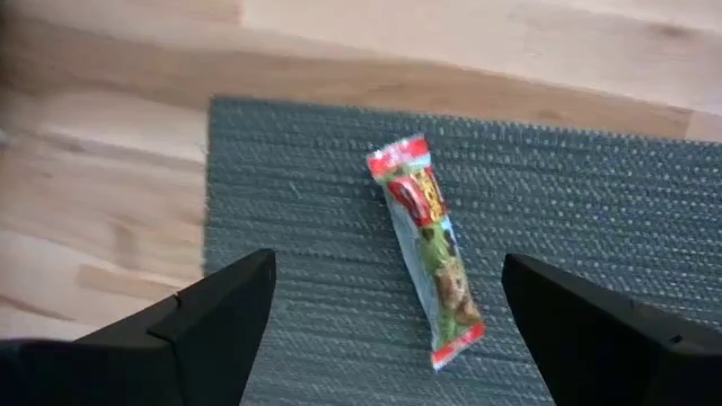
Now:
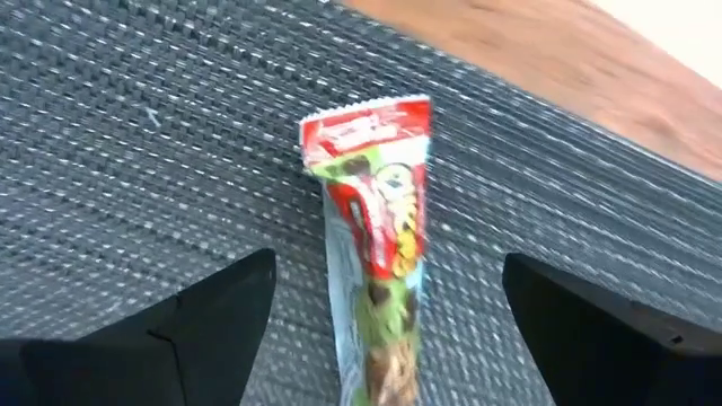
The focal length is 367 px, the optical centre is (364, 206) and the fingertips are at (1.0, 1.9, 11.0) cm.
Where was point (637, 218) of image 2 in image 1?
[563, 163]
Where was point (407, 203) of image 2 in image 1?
[428, 185]
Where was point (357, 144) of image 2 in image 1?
[395, 164]
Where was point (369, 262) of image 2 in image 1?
[418, 218]
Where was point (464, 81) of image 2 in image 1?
[438, 124]
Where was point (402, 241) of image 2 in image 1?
[432, 203]
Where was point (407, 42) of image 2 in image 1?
[405, 115]
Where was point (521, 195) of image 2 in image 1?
[493, 171]
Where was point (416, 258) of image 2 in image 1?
[444, 213]
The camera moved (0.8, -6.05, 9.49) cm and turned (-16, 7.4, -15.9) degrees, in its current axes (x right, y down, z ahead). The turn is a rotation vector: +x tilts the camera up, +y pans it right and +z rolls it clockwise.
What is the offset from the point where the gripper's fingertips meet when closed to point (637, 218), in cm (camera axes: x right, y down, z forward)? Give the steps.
Same point in image 1: (563, 163)
Lens distortion: small
Without the rotation = (563, 163) rotated by (16, -7.4, 15.9) degrees = (532, 112)
Disparity in y = 112 - 218 = -106 px
Pixels from centre = 112 - 206 = -94 px
Depth = (focal length * move down - pixels from centre * move ahead) / disparity = (367 * (-6.05) - (-94) * 9.49) / (-106) = (-2220.35 - (-892.06)) / (-106) = -1328.29 / (-106) = 12.5 cm
Right of the camera ~ 9.5 cm
Down from the camera ~ 0.4 cm
Offset = (right, down, depth) - fingertips = (9.5, 0.4, 12.5) - (1.0, 1.9, 11.0) = (8.5, -1.5, 1.5) cm
Is that point where the fingertips would close? no
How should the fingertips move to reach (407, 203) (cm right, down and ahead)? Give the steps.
Same point in image 1: (428, 185)
Lens distortion: small
Without the rotation = (428, 185) rotated by (16, -7.4, 15.9) degrees = (400, 93)
Disparity in y = 93 - 203 = -110 px
Pixels from centre = 93 - 206 = -113 px
Depth = (focal length * move down - pixels from centre * move ahead) / disparity = (367 * (-6.05) - (-113) * 9.49) / (-110) = (-2220.35 - (-1072.37)) / (-110) = -1147.98 / (-110) = 10.4 cm
Right of the camera = (x - centre x) * depth / focal length = (407 - 364) * 10.4 / 367 = 1.2 cm
Down from the camera = (y - centre y) * depth / focal length = (203 - 206) * 10.4 / 367 = -0.1 cm
Offset = (right, down, depth) - fingertips = (1.2, -0.1, 10.4) - (1.0, 1.9, 11.0) = (0.2, -2.0, -0.6) cm
Is that point where the fingertips would close? no
